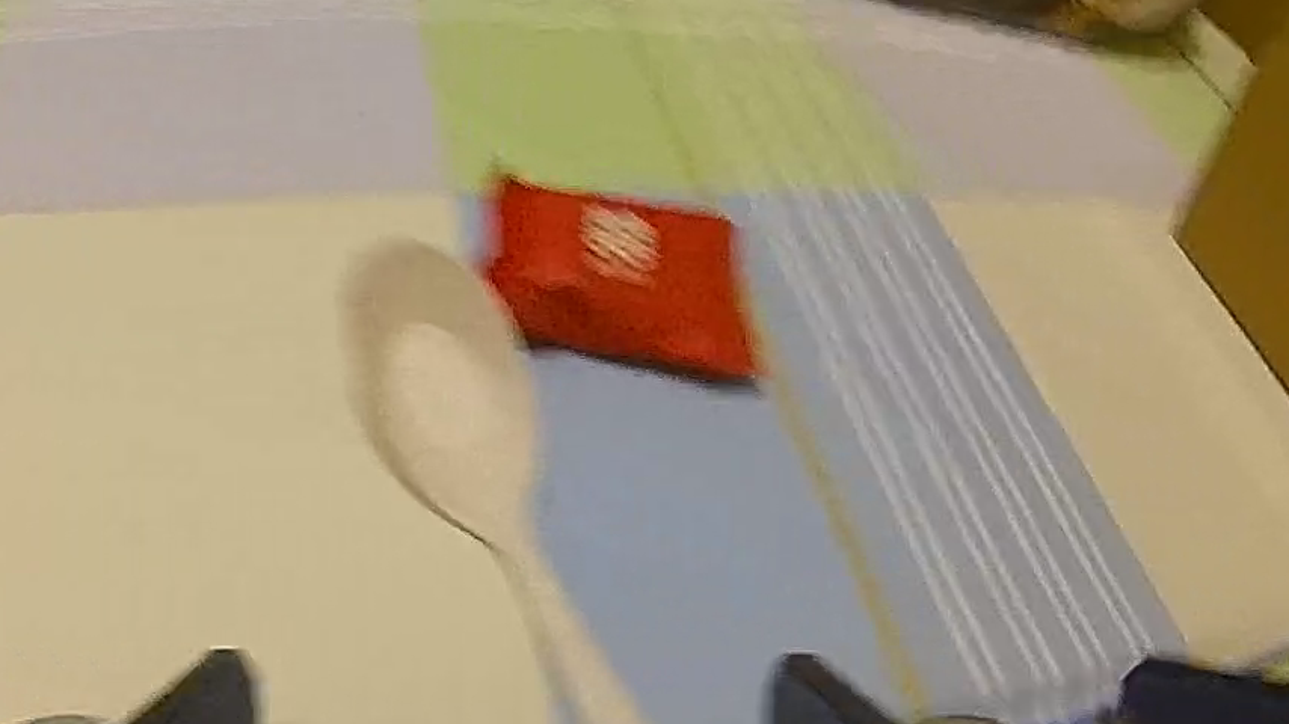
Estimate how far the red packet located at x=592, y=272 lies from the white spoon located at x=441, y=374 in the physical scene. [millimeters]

39 millimeters.

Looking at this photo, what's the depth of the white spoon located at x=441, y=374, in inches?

9.6 inches.

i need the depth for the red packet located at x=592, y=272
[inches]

9.5 inches.

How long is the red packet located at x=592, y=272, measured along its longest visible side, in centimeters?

5.8 centimeters.

